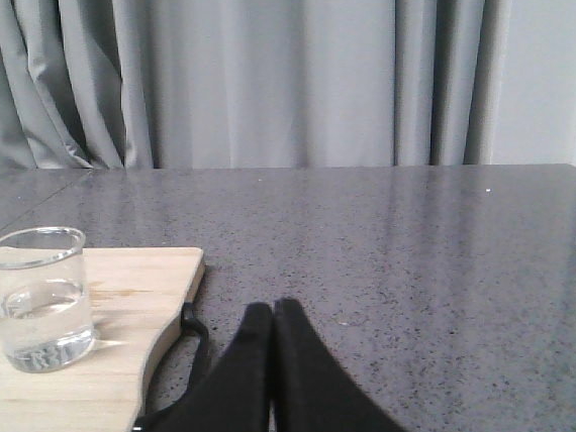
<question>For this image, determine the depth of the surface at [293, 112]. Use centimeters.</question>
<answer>69.3 centimeters</answer>
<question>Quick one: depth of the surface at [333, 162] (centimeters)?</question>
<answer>71.7 centimeters</answer>
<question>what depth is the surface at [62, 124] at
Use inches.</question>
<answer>26.6 inches</answer>
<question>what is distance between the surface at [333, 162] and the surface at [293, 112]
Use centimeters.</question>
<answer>9.3 centimeters</answer>
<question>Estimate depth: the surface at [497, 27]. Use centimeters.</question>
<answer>65.1 centimeters</answer>
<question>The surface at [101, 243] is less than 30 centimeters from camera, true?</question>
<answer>no</answer>
